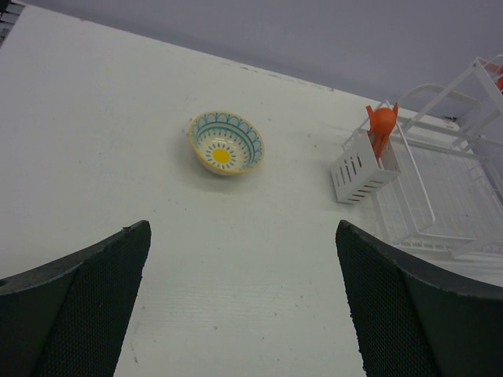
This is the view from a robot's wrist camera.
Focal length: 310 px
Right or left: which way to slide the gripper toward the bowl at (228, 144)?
left
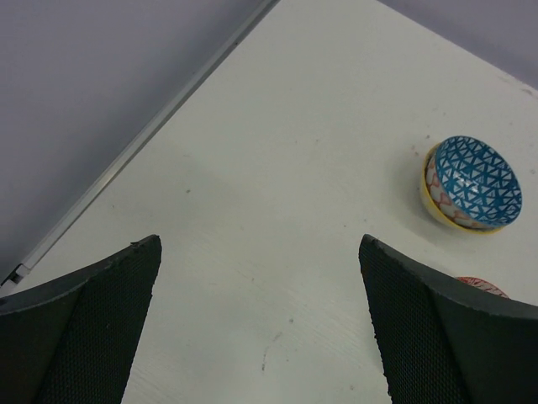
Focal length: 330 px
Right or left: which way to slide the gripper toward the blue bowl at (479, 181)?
right
